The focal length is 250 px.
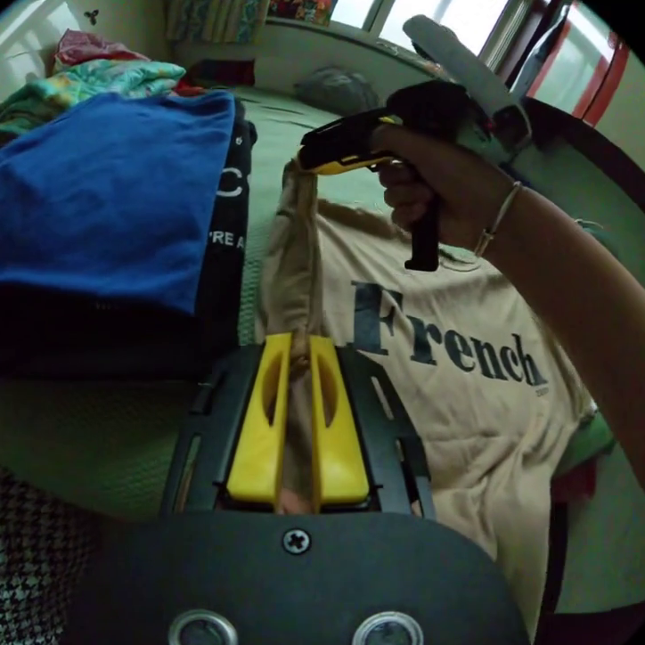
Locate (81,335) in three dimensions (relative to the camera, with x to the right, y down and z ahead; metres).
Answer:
(-0.215, 0.005, 0.158)

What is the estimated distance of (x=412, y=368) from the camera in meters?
0.35

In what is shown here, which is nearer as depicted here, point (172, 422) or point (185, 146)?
point (172, 422)

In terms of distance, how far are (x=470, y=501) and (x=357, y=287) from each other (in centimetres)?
36.6

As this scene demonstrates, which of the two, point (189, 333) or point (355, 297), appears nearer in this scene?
point (189, 333)

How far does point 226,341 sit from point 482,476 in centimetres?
41.3

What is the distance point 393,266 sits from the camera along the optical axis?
1.478 feet

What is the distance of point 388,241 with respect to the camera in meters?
0.50

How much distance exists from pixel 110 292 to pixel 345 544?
243 millimetres

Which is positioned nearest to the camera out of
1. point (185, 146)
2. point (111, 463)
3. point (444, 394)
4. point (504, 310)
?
point (111, 463)

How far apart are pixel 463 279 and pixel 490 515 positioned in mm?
456

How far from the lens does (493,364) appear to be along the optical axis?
42.5 centimetres

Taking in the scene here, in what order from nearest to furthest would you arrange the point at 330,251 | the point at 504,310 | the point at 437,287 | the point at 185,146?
1. the point at 185,146
2. the point at 330,251
3. the point at 437,287
4. the point at 504,310

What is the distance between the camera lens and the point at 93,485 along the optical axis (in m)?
0.16

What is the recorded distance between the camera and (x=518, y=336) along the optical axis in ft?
1.66

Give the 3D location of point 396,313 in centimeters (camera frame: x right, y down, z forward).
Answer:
(11.8, -1.6, 39.0)

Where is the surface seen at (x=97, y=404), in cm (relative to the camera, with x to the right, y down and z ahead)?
(-24.6, 8.3, 19.3)

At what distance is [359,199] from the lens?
0.55 meters

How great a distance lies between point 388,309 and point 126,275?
34.9 cm

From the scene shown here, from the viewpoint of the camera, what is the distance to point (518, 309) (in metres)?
0.56

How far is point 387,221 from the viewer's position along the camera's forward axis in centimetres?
50.0

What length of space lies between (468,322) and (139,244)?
0.54 m

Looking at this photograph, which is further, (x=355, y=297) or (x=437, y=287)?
(x=437, y=287)
